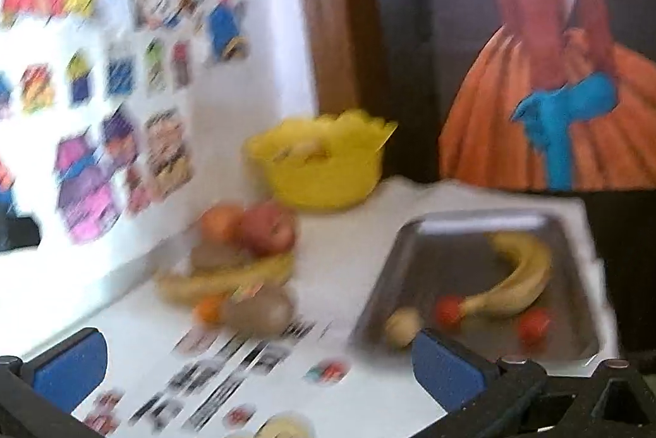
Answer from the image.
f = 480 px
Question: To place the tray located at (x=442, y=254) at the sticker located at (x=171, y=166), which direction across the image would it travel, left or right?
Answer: left

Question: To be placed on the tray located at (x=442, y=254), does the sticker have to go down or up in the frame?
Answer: down

